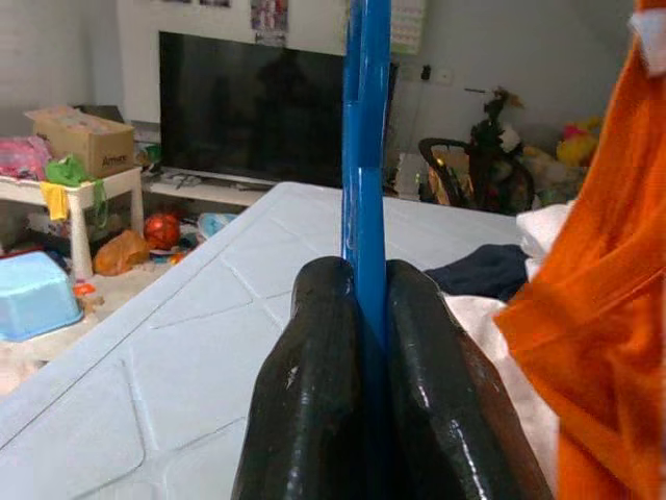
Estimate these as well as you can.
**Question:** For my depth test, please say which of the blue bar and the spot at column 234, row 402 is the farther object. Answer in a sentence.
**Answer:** It would be the spot at column 234, row 402.

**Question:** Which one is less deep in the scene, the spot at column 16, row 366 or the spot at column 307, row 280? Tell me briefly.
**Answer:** the spot at column 307, row 280

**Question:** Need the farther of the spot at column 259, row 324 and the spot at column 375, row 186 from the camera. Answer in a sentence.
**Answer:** That would be the spot at column 259, row 324.

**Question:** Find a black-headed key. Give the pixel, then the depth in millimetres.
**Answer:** I can't answer that: there isn't a black-headed key in the photo.

